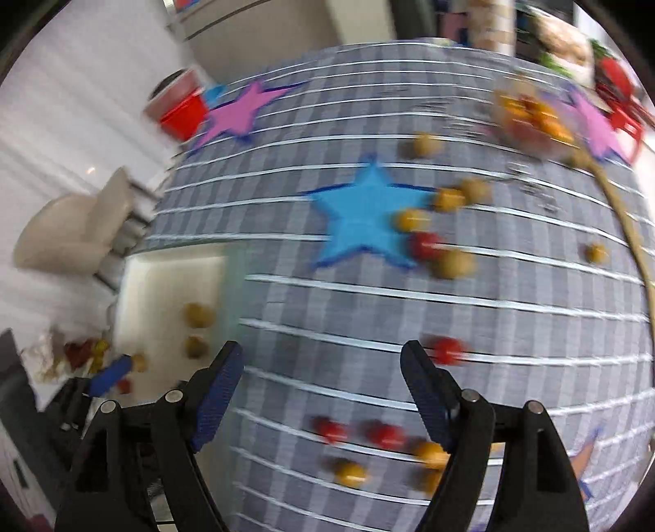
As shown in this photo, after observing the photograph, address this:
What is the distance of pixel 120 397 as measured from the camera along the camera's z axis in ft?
0.794

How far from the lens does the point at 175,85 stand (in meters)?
0.905

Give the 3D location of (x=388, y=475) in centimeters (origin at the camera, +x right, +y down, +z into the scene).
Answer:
(5.4, 15.6, 15.1)

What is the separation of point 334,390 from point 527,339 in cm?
16.4

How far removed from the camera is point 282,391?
7.83 inches

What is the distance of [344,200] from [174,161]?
1.751 metres

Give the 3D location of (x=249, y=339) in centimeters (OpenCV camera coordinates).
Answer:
(-6.7, 5.6, 22.2)

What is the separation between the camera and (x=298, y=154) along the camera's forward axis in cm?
27.1

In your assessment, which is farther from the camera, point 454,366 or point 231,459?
point 231,459

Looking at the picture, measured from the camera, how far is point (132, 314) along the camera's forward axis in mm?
284

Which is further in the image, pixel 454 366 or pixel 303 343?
pixel 303 343

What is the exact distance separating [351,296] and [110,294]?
5.650 feet

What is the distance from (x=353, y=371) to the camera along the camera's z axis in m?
0.186

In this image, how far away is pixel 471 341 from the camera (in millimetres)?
163

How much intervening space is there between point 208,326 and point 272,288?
8.2 centimetres

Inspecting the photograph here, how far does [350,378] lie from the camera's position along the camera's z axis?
7.31 inches

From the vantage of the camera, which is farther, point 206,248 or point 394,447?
point 206,248
